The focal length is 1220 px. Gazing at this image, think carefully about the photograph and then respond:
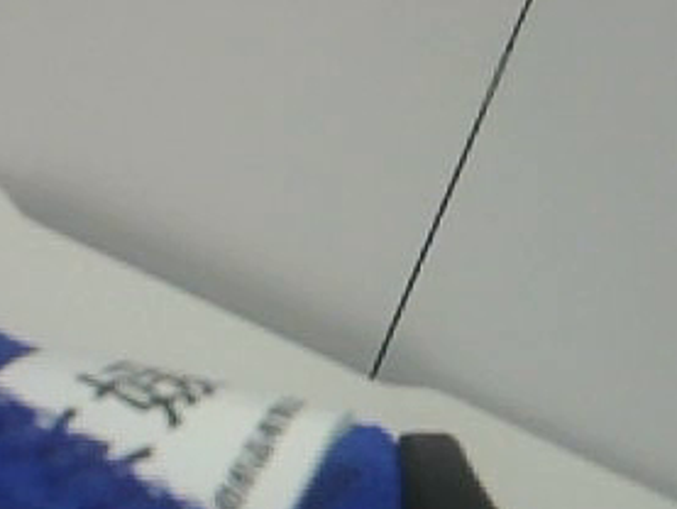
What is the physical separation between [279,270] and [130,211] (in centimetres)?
13.9

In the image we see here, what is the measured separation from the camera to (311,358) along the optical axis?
972mm

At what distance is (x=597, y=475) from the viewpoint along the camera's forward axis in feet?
3.183

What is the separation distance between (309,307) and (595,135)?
0.284 meters

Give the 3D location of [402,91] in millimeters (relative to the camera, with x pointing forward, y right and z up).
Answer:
(929, 49, 125)

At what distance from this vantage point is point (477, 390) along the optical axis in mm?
1012

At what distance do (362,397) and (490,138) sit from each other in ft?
0.735

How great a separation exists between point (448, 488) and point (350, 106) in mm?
853

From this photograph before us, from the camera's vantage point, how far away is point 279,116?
3.180 feet

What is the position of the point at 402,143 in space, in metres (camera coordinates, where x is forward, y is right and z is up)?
(0.946, 0.049, 0.087)

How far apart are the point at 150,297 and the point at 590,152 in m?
0.360

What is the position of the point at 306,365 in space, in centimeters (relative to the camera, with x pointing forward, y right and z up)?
(96.6, -2.5, -8.7)

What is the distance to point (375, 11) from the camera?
0.908 metres

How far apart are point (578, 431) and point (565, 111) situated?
0.274 meters

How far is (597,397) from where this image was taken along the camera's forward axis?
982mm

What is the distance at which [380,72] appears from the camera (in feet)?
3.045

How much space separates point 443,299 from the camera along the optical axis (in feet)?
3.235

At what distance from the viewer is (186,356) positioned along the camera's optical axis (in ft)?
3.045
